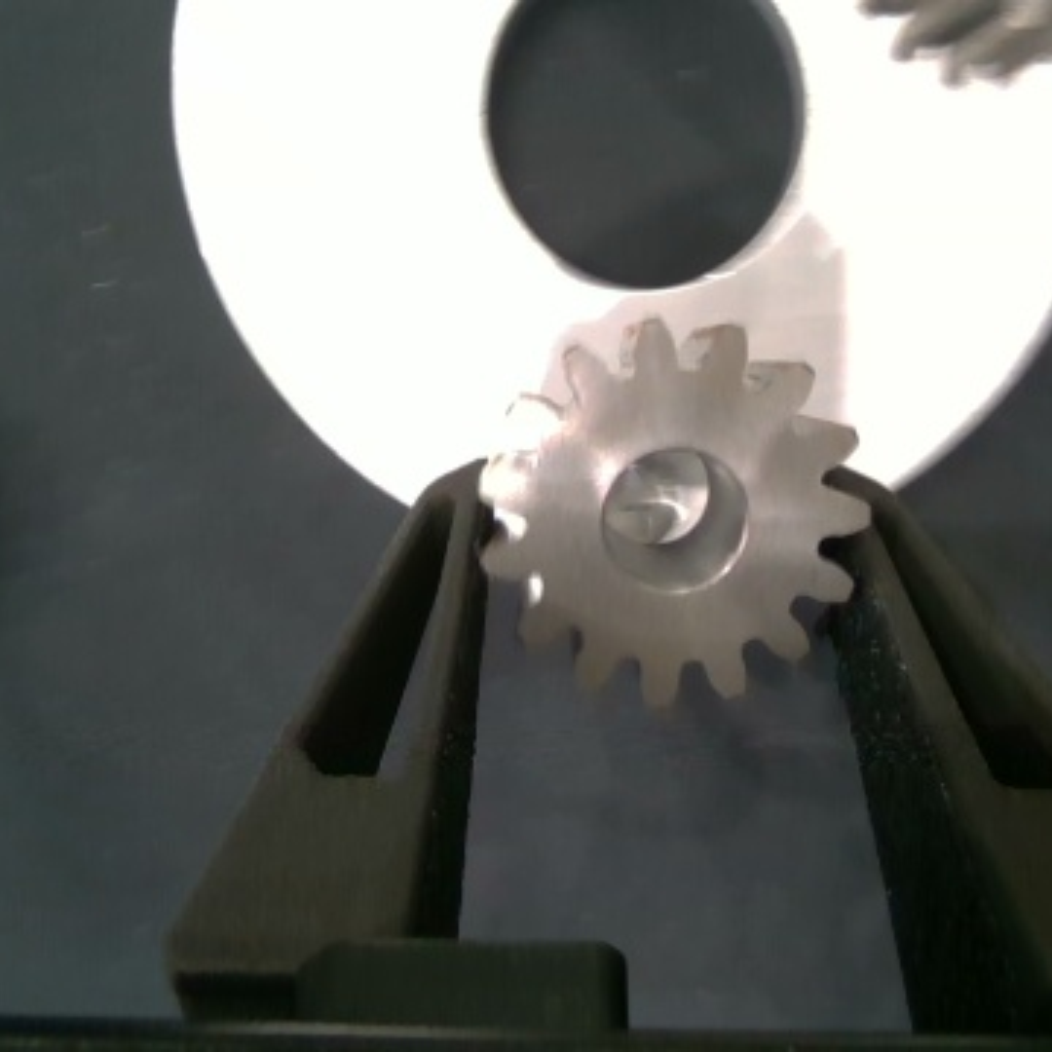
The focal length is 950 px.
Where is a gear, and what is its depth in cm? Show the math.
Location: (667, 507)
Endpoints: (579, 646), (777, 364)
Apparent span = √((777 - 579)² + (646 - 364)²) = 345 px
Real span ≈ 3.7 cm
Depth = focal length · real span / apparent span = 950 · 3.7 / 345 = 10.2 cm
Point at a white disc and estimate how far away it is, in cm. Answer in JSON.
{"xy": [407, 308], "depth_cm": 14.8}
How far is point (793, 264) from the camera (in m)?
0.148
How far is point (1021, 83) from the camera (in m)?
0.142
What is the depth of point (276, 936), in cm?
6.6
